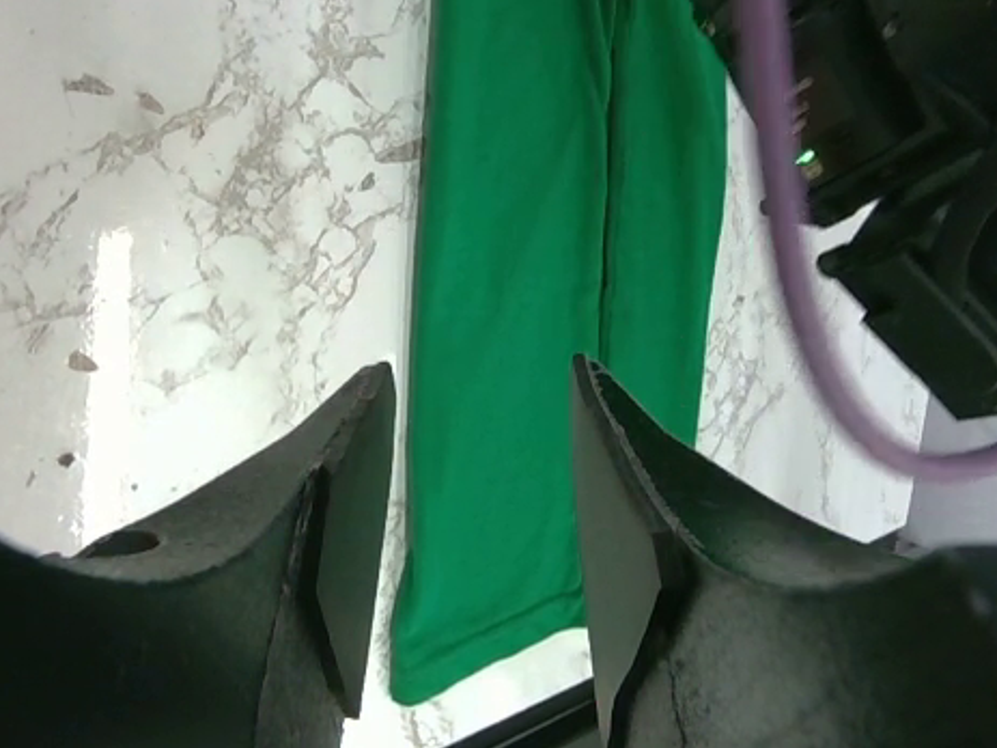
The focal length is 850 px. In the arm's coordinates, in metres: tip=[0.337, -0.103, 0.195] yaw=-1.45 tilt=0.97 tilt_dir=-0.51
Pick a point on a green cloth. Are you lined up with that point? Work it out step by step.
Green cloth: at (576, 113)
Where the gripper would land, going straight down: (130, 268)
Error right in the image: about 0.211 m
Error up in the image: about 0.056 m
Image right, in the arm's axes = (cos(yaw), sin(yaw)) = (cos(-1.45), sin(-1.45)) = (0.121, -0.993)
Image up, in the arm's axes = (-sin(yaw), cos(yaw)) = (0.993, 0.121)
Move = error right * image right + error up * image up = 0.211 * (0.121, -0.993) + 0.056 * (0.993, 0.121) = (0.081, -0.203) m
Target = tip + move = (0.337, -0.103) + (0.081, -0.203) = (0.418, -0.306) m
Length of the move = sqrt(0.081^2 + (-0.203)^2) = 0.219 m
Lined up (within 0.02 m)? 0.219 >= 0.02, so no
